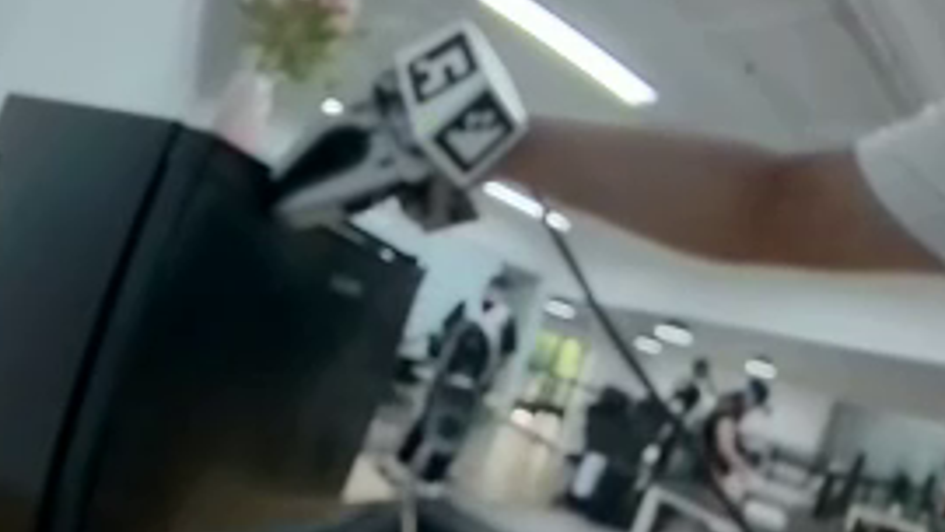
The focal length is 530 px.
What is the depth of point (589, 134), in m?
0.37
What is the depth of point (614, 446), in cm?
291.9
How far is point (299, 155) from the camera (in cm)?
40.5
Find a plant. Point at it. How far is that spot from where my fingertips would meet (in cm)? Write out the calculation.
Where the fingertips would meet: pixel (436, 481), depth ≈ 11.0 cm
Plant: pixel (299, 15), depth ≈ 60.3 cm
Forward = object depth - fingertip depth = 60.3 - 11.0 = 49.3 cm
Right of the fingertips ≈ -13.0 cm
Down from the fingertips ≈ -32.3 cm
Distance = √(forward² + right² + down²) = √(49.3² + (-13.0)² + (-32.3)²) = 60.4 cm
